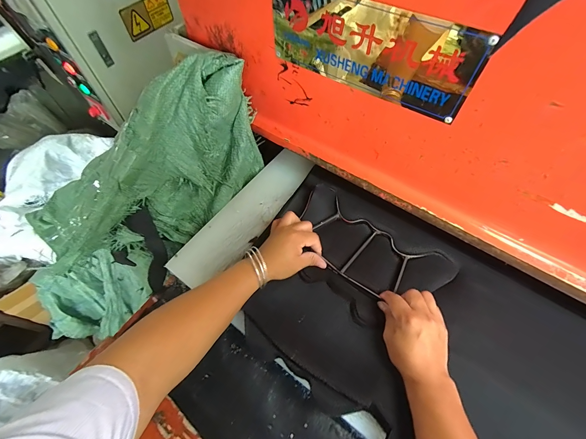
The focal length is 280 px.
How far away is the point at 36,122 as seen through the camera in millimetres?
1513

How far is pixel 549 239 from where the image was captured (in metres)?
0.378

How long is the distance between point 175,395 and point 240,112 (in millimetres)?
473

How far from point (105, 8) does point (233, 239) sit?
69.0 centimetres

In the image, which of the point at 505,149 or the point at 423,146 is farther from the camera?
the point at 423,146

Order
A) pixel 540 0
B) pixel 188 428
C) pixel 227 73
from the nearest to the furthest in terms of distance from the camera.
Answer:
pixel 540 0, pixel 188 428, pixel 227 73

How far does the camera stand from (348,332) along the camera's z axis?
41.1cm

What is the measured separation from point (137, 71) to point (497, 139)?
96.1cm

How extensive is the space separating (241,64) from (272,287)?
0.366m

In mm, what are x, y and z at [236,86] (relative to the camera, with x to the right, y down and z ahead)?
(-97, -227, 470)

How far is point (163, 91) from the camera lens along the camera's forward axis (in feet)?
1.446

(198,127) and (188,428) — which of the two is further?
(198,127)

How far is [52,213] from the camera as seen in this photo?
0.481 m

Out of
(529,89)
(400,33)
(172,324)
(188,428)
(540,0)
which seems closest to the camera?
(540,0)

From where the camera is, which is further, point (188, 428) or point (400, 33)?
point (188, 428)

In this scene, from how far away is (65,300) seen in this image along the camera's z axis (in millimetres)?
953

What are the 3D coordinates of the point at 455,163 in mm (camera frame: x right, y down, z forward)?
(225, -78, 382)

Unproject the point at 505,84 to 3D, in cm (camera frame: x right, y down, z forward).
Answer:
(22.1, -14.0, 28.6)

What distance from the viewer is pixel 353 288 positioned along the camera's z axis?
441mm

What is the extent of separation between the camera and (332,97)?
1.402ft

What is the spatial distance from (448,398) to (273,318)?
9.49 inches

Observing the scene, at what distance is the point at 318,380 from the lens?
370mm

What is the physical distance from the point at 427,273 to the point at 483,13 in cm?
34.2
